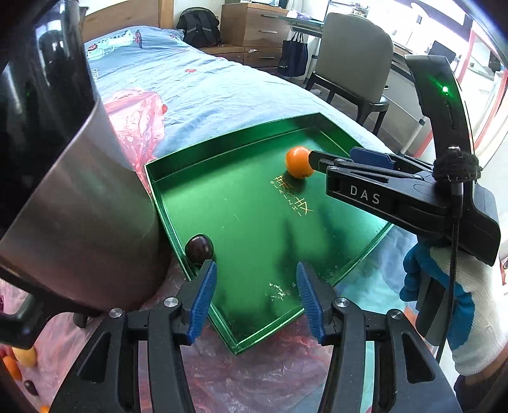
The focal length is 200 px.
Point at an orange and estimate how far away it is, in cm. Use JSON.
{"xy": [298, 168], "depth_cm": 22.8}
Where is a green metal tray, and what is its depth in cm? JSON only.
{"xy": [228, 188], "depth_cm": 23.1}
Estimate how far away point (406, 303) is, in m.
0.168
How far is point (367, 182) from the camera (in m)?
0.096
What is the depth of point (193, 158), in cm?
23.8
